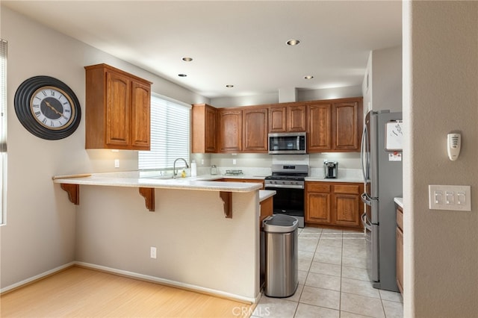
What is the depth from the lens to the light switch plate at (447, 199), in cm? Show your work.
Edge pixels: (428, 197), (471, 198)
Physical span parallel to the image plane ≈ 20.2 cm
Span in pixels = √((471 − 428)² + (198 − 197)²) = 43 px
Focal length ≈ 270 px
Distance from the camera = focal length × physical span ÷ span in pixels = 270 × 20.2 ÷ 43 = 126.8 cm
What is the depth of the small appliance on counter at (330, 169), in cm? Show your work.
Edge pixels: (330, 161), (330, 178)
Physical span parallel to the image plane ≈ 33.1 cm
Span in pixels = 178 − 161 = 17 px
Distance from the camera = focal length × physical span ÷ span in pixels = 270 × 33.1 ÷ 17 = 525.7 cm
